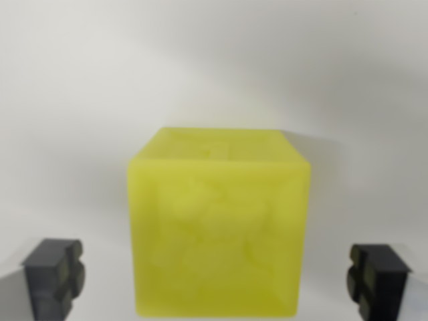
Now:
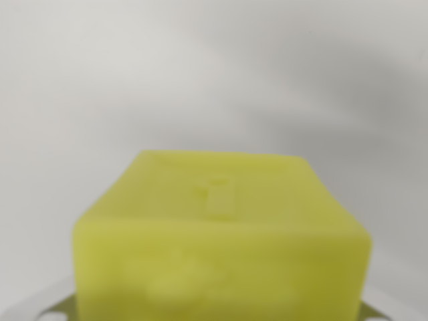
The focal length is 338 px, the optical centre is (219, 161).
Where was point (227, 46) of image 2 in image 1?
[227, 38]
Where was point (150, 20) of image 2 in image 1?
out of view
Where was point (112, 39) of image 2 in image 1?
[46, 30]
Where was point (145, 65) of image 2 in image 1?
[99, 69]
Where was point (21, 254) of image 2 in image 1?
out of view
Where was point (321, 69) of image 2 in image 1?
[373, 72]
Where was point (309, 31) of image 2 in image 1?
[357, 13]
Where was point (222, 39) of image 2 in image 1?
[218, 26]
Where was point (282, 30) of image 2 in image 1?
[313, 11]
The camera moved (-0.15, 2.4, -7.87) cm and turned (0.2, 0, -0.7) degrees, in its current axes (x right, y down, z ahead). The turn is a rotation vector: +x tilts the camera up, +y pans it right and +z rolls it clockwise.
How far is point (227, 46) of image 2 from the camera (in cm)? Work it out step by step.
In image 1: (227, 38)
Lens distortion: small
Without the rotation = (227, 38) rotated by (-0.2, 0, 0.7) degrees = (228, 39)
Disparity in y = 39 - 46 = -7 px, too small to triangulate
Depth by eye: about 21.8 cm
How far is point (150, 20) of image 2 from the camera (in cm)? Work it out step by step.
In image 1: out of view, so can't triangulate
Depth by eye: about 21.5 cm
